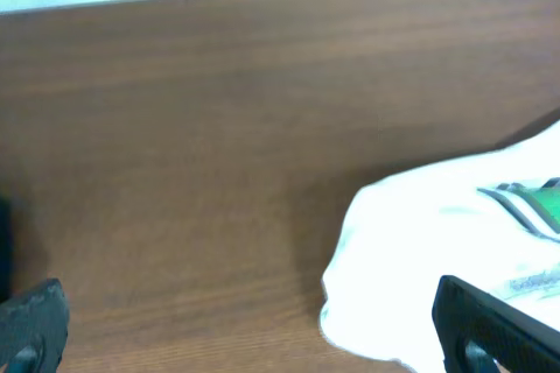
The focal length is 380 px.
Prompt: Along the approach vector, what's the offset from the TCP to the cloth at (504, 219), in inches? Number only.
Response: 6.5

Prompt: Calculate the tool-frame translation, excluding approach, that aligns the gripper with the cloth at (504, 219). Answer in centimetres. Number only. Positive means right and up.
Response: [18.8, -8.9]

